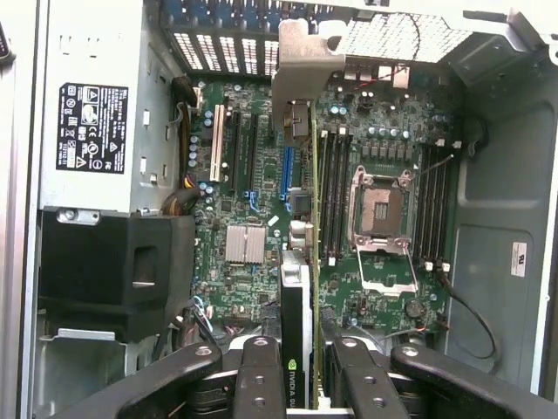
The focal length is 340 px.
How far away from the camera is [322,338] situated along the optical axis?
12.5cm

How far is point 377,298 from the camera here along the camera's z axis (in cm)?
41.1

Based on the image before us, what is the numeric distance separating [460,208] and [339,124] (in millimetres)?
175

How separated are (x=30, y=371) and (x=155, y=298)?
0.109 meters

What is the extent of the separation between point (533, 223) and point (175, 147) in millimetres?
350

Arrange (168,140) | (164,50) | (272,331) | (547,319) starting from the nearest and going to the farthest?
(272,331) → (547,319) → (164,50) → (168,140)

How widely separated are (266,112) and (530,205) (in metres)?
0.279

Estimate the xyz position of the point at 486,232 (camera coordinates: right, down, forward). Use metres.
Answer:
(0.217, 0.020, 0.354)

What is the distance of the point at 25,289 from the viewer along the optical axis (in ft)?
0.827

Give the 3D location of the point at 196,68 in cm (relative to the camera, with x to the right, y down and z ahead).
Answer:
(-9.1, -16.2, 38.1)

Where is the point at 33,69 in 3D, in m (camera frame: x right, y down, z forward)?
(-0.178, -0.105, 0.247)

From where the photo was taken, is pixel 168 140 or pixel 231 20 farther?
pixel 168 140

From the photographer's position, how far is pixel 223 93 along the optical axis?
15.63 inches

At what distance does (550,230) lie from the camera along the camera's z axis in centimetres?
26.5

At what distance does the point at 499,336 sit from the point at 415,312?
98mm

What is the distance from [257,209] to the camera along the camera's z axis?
1.315ft

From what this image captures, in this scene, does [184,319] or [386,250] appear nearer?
[184,319]

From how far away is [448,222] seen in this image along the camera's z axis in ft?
1.348

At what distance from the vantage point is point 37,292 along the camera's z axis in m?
0.259

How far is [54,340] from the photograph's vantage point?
10.64 inches

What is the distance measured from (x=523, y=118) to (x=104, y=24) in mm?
363

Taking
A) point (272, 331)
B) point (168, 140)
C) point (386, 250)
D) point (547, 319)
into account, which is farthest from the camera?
point (386, 250)

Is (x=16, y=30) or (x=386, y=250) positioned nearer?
(x=16, y=30)
